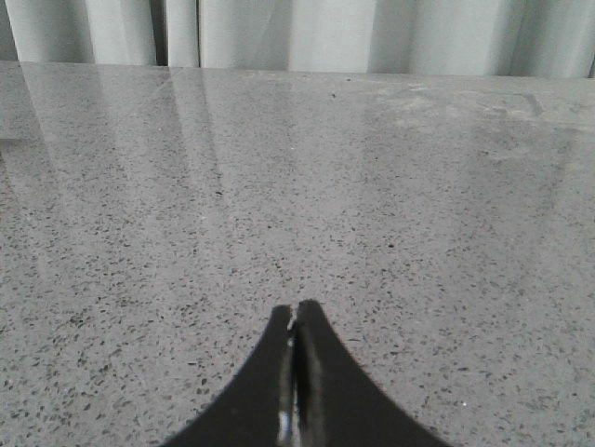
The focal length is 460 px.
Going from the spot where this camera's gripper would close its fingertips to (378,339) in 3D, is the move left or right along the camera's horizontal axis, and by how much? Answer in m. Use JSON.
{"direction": "right", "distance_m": 0.035}

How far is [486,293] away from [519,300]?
1.5 cm

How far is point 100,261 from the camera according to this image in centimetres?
25.2

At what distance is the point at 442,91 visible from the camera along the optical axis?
55.3 centimetres

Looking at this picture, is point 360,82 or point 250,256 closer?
point 250,256

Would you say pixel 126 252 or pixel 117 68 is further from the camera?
pixel 117 68

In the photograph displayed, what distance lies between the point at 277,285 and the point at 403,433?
178 millimetres

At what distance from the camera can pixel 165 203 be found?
0.308 metres

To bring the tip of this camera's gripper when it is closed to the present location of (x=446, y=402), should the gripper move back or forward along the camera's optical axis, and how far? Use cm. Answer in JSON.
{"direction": "forward", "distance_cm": 6.2}

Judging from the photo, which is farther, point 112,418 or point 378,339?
point 378,339

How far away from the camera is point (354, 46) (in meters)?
0.611

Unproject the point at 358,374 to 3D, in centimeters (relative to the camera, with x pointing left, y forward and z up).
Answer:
(-1.1, 7.8, -2.8)

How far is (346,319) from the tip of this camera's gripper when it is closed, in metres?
0.104

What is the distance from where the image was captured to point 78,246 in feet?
0.864

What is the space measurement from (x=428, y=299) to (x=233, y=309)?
0.096 metres

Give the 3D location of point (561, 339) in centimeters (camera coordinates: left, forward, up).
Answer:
(-12.1, 20.8, -5.7)

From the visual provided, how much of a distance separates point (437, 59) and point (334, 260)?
1.518 feet

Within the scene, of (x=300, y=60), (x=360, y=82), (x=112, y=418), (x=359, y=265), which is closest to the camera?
(x=112, y=418)

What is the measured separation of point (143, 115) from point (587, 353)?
41.4 centimetres

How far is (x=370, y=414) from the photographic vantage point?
6.6 cm

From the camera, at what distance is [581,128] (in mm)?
446

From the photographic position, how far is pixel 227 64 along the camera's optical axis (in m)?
0.629

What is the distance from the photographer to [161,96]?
515 mm

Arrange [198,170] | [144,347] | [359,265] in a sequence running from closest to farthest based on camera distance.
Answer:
[144,347] < [359,265] < [198,170]

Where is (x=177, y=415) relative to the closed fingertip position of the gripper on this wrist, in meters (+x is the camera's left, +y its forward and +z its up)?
(0.047, 0.055, -0.043)

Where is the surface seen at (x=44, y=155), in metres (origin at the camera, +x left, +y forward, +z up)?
(0.201, 0.370, 0.045)

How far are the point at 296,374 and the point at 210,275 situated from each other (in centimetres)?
15.9
